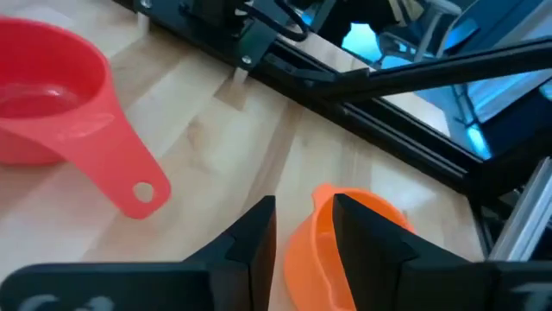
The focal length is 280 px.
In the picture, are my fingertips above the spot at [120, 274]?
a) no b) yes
b

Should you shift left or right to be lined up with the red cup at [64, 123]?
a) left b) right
a

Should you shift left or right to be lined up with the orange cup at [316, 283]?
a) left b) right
b

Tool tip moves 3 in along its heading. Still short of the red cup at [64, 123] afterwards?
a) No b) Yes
a

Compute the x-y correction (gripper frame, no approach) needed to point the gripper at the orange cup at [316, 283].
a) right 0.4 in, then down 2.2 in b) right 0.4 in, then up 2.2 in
a

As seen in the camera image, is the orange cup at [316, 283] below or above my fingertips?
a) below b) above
a

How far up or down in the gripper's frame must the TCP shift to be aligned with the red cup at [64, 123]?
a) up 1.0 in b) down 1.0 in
a

